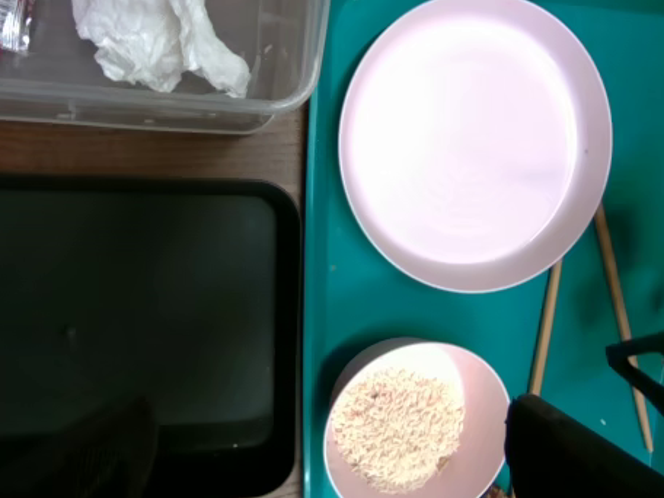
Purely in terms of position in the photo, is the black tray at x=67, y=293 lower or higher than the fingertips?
higher
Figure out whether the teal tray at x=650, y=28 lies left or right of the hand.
right
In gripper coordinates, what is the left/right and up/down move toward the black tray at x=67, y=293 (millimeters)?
left: 158 mm and down: 76 mm
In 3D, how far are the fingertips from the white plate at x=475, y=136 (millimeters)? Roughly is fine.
262 mm
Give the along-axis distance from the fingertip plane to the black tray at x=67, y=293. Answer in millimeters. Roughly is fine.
168 mm
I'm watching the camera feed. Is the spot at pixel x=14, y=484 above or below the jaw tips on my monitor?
below
